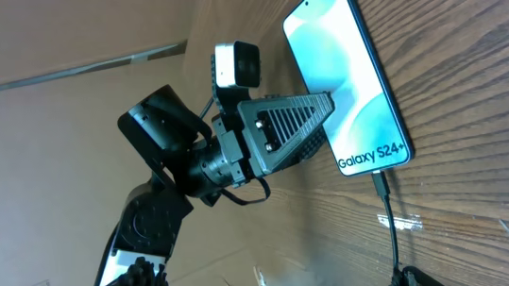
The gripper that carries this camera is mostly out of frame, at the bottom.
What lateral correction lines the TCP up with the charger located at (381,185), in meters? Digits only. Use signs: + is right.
0.085

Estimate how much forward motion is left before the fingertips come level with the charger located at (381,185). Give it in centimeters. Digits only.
17.0

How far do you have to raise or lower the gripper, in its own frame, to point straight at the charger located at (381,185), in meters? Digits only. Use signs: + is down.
0.055

